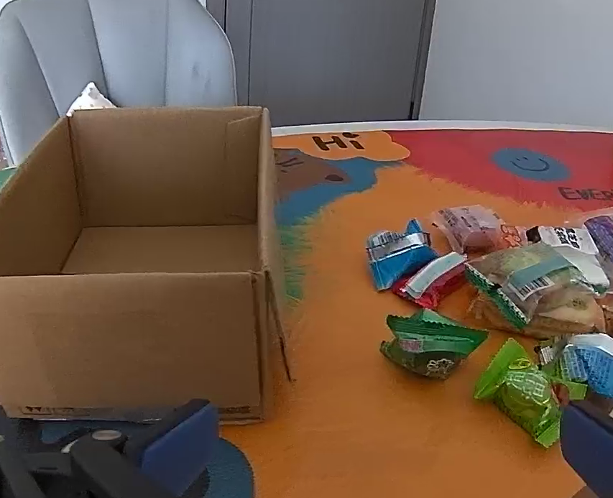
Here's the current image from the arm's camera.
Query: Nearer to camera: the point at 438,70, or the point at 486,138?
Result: the point at 486,138
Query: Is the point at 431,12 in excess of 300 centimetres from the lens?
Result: no
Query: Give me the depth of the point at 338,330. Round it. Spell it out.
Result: thirty-three centimetres
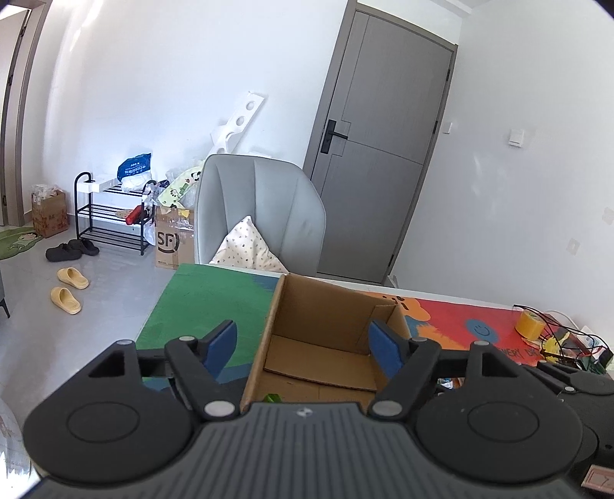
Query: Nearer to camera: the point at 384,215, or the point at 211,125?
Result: the point at 211,125
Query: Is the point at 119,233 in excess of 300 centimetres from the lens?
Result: no
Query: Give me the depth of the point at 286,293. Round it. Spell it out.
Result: thirty-five centimetres
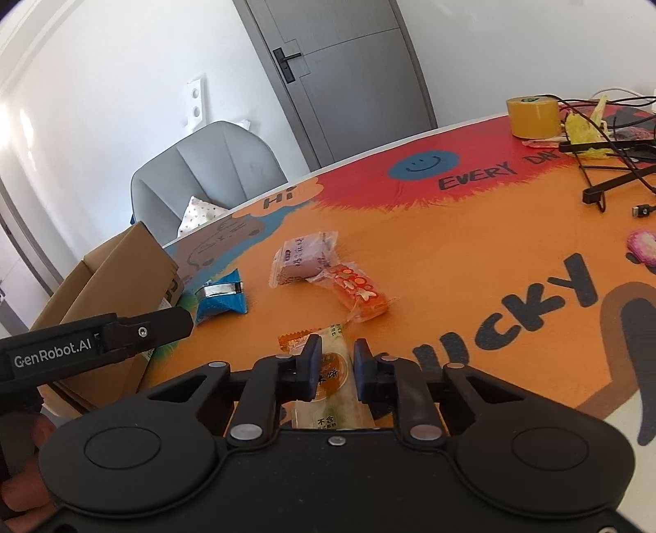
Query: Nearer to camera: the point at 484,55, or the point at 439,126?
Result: the point at 484,55
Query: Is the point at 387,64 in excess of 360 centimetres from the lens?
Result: no
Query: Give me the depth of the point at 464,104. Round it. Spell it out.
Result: one hundred twenty-three centimetres
